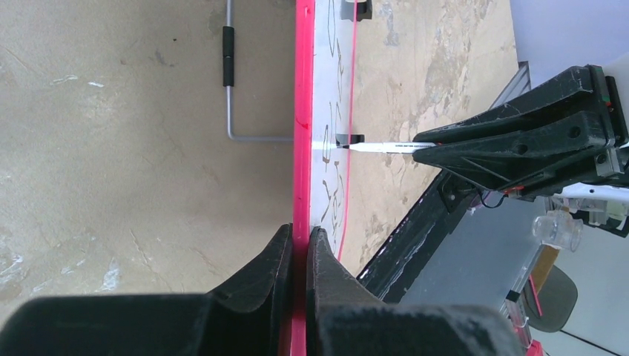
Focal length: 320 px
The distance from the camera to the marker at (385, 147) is 28cm.
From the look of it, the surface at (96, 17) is 24cm from the camera.
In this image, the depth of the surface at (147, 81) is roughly 26cm.
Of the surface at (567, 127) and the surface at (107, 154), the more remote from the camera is the surface at (107, 154).
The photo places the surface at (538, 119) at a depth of 23cm.
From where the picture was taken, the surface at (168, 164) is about 28cm away.
